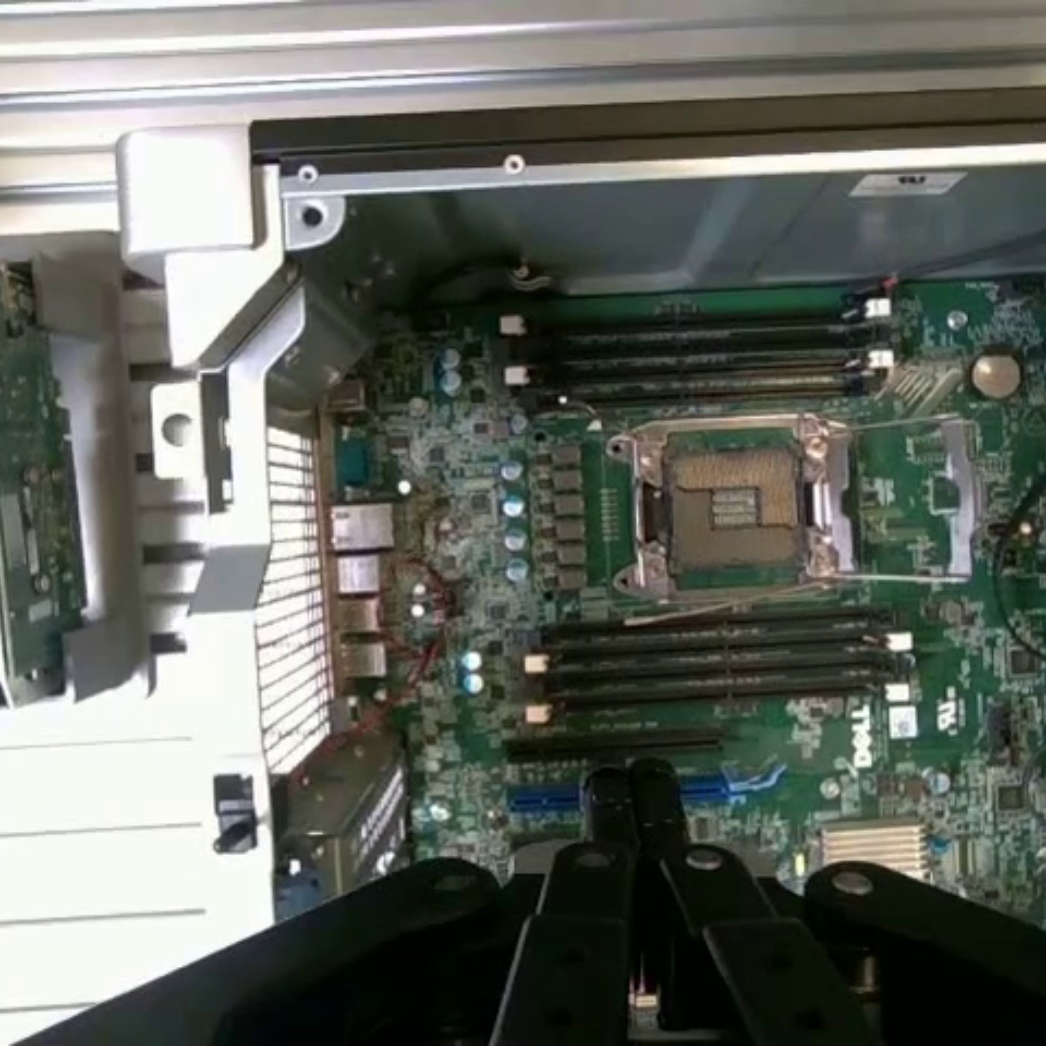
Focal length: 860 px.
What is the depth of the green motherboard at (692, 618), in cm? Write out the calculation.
True size ≈ 25.5 cm
Edge pixels: (384, 630), (990, 607)
Size in pixels = √((990 - 384)² + (630 - 607)²) = 606 px
Depth = focal length × true size / size in pixels = 860 × 25.5 / 606 = 36.2 cm
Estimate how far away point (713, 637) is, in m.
0.359
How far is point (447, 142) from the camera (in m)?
0.207
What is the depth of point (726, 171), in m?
0.207
